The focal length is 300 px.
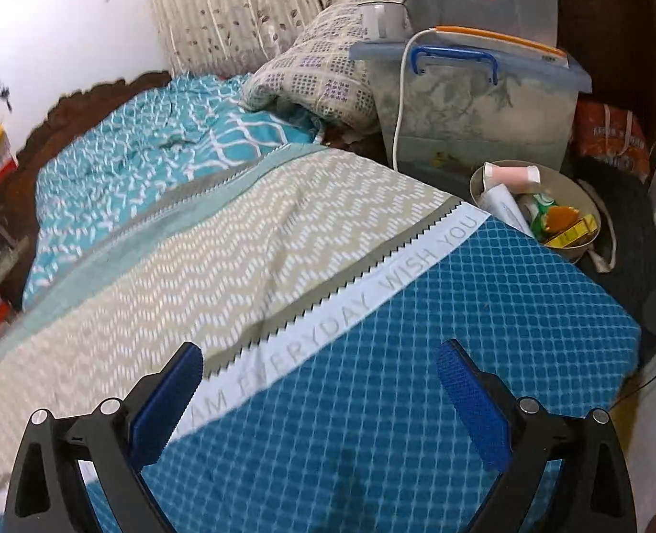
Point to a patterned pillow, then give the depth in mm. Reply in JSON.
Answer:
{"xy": [315, 73], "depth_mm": 559}

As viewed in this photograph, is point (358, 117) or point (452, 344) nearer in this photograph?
point (452, 344)

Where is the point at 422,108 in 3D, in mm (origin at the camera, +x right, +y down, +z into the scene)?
(182, -301, 484)

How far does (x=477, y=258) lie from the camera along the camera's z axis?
273 mm

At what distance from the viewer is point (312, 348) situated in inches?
9.63

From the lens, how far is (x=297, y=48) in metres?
0.61

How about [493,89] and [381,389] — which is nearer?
[381,389]

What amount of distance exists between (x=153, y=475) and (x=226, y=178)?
20.31 inches

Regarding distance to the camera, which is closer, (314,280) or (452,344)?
(452,344)

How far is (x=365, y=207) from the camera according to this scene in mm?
376

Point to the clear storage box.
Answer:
(477, 107)

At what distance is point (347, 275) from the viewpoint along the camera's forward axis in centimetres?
29.6

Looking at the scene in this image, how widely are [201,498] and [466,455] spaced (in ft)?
0.65

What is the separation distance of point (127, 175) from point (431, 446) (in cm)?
111.4

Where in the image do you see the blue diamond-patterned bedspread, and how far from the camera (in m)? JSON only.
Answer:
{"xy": [425, 356], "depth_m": 0.217}

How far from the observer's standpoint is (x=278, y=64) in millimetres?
592

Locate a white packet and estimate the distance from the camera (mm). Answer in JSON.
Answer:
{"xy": [506, 207], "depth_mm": 321}

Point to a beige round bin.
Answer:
[583, 193]

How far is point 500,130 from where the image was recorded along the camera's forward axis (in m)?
0.41

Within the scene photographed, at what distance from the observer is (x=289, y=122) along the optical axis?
2.325 ft

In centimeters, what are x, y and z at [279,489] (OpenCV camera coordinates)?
(-3.4, 15.7, 16.3)

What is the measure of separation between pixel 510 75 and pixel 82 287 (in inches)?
31.99

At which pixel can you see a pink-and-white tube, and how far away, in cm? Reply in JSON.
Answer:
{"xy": [511, 174], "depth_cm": 34.1}
